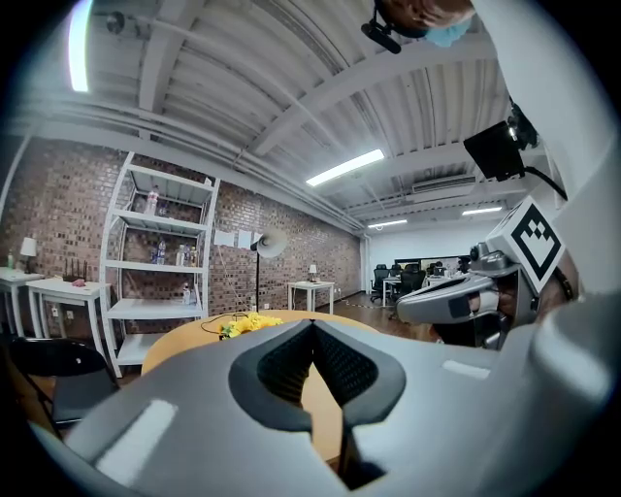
**Question:** Need depth of the surface at (384, 118) from the camera.
**Answer:** ~1.44 meters

**Question:** camera distance: the surface at (385, 206) less than the surface at (436, 192)?
**Answer:** no

**Question:** Could you figure out which of the surface at (290, 204) and the surface at (338, 131) is farther away?
**Answer:** the surface at (290, 204)

**Question:** Which of the surface at (294, 203) or the surface at (364, 278) is the shorter distance from the camera?
**Answer:** the surface at (294, 203)

